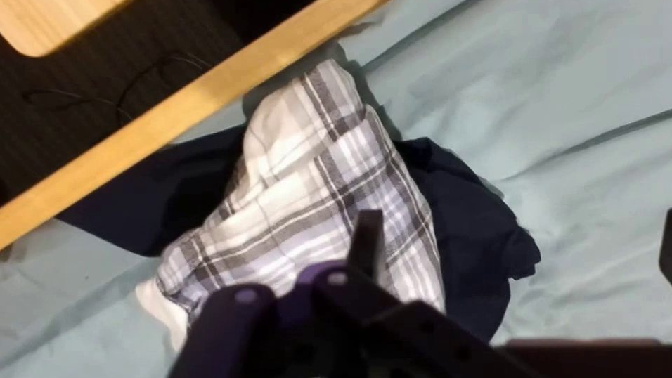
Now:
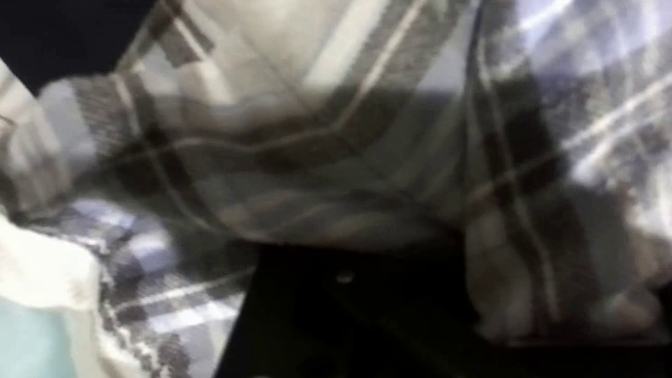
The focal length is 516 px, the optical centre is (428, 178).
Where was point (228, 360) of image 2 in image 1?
on the gripper
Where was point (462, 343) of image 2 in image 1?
on the gripper
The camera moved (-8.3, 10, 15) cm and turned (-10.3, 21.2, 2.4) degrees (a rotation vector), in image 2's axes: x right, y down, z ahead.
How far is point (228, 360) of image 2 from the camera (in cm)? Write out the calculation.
In image 1: it moves with the camera, so can't triangulate
Estimated depth ≈ 8.9 cm
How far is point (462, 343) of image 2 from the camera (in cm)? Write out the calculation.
In image 1: it moves with the camera, so can't triangulate
Estimated depth ≈ 8.7 cm
